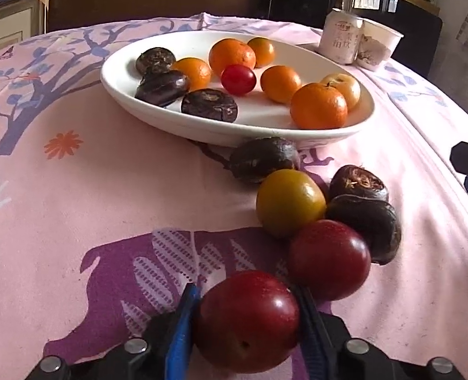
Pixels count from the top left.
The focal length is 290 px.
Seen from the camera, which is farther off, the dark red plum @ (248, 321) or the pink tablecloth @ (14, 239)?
pink tablecloth
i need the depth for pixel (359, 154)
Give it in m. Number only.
0.233
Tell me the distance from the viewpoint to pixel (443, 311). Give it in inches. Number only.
5.1
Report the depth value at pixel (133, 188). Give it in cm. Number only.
17.1
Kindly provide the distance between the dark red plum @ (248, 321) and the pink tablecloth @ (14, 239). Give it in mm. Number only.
142
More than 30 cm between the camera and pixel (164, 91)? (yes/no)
No.
